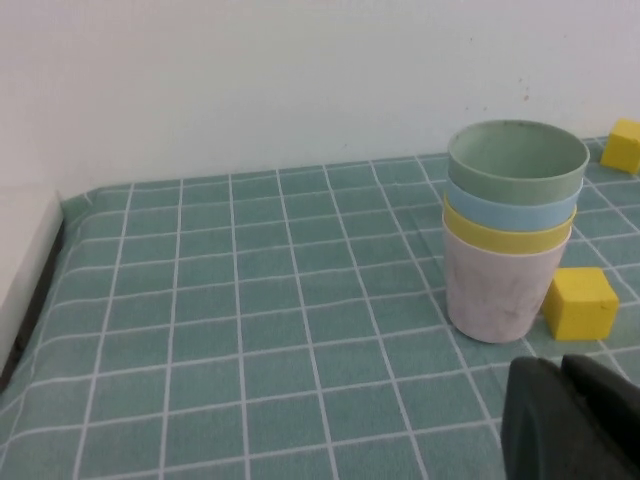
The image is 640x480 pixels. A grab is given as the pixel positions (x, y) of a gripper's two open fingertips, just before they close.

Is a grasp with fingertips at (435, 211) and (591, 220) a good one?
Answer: Yes

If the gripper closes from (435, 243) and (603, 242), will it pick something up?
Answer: No

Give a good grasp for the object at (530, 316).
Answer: [[435, 180], [589, 197]]

